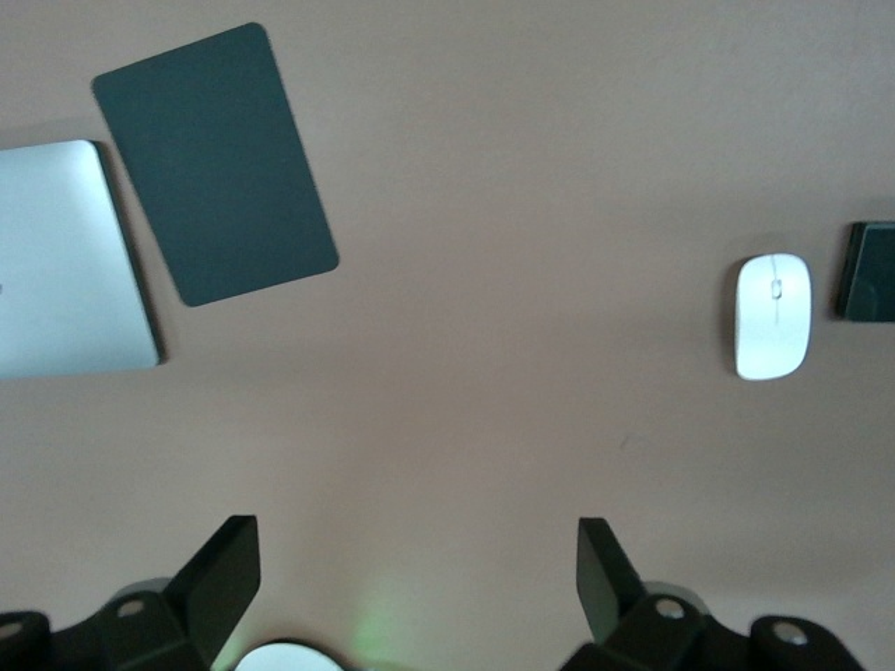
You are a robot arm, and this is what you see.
Not the length, the width: how wide is the mouse?
1: 2.4 inches
2: 1.2 inches
1: 2.4 inches

Tell me the distance between the camera and the mouse.
1: 36.0 inches
2: 17.9 inches
2: 17.9 inches

Can u tell how long the mouse is
1: 8.1 inches
2: 4.3 inches
2: 4.3 inches

